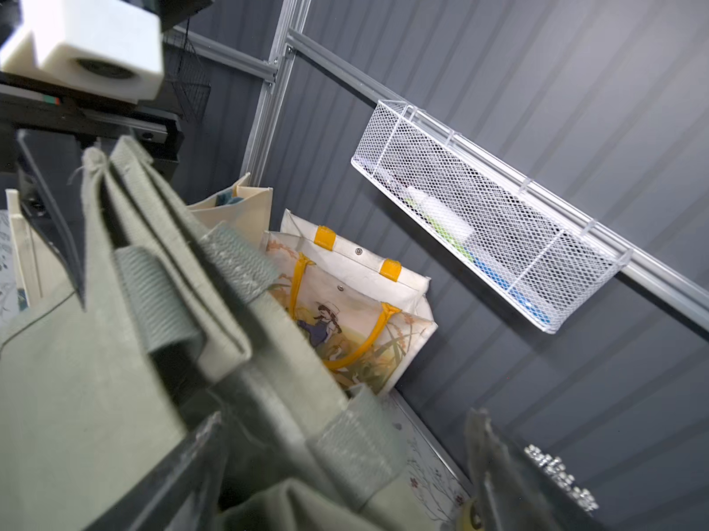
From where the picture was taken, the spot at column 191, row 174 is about 812 mm away.
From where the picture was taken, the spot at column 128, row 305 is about 109 mm away.
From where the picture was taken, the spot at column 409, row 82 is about 562 mm away.
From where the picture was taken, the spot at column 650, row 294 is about 390 mm away.
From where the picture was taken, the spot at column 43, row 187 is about 131 mm away.
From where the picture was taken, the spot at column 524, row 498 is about 67 mm away.
